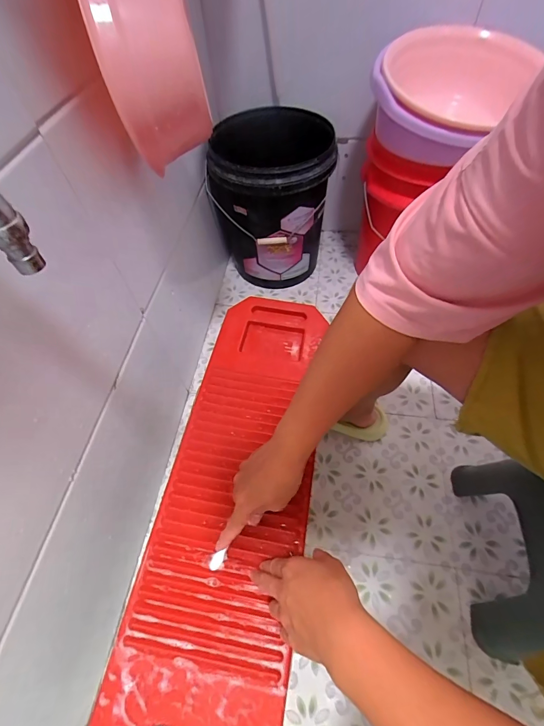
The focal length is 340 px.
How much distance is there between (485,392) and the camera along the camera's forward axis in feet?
1.243

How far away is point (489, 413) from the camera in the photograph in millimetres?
395

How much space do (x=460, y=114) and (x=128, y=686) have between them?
3.606ft

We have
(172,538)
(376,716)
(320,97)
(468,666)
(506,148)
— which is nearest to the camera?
(506,148)

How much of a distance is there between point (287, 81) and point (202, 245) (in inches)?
18.11

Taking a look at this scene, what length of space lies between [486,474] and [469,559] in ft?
0.543

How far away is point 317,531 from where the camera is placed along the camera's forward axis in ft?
2.239

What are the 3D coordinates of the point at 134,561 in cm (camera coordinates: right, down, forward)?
(-27.9, 40.1, 68.3)

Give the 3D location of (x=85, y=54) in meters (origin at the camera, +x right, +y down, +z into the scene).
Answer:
(-0.205, -0.339, 0.371)

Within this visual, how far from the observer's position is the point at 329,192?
3.422 feet

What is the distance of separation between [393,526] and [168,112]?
0.773 metres

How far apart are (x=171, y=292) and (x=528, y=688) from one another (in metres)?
0.943

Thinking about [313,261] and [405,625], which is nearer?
[405,625]

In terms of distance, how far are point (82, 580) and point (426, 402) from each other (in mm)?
806

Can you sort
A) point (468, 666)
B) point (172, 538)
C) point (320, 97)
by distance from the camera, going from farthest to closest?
point (320, 97) → point (468, 666) → point (172, 538)

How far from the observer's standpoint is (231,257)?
44.89 inches

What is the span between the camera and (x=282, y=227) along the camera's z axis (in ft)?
2.833

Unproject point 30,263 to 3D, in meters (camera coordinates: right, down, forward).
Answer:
(-0.137, -0.056, 0.192)

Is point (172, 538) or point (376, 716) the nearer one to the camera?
point (376, 716)

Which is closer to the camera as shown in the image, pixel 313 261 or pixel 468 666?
pixel 468 666

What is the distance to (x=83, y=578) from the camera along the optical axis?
0.616 metres

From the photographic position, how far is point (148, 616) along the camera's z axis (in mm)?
389

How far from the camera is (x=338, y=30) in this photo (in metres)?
0.765
